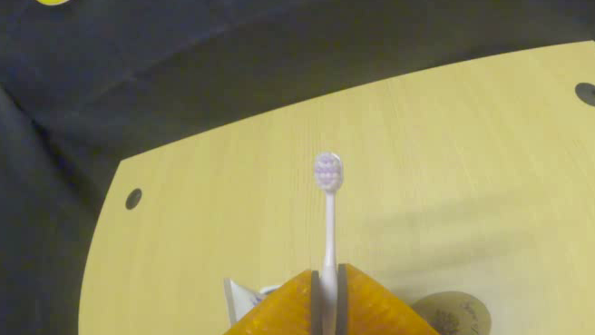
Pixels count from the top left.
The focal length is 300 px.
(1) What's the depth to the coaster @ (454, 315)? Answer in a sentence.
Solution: The depth of the coaster @ (454, 315) is 22.2 cm.
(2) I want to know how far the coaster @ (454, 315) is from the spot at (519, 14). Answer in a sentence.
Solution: The coaster @ (454, 315) and the spot at (519, 14) sit about 49.2 cm from each other.
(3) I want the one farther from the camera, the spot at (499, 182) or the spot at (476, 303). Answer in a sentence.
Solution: In this photo, of the spot at (499, 182) and the spot at (476, 303), the more distant one is the spot at (499, 182).
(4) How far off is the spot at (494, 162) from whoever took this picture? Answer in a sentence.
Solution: The estimated depth of the spot at (494, 162) from the camera is 30.2 cm.
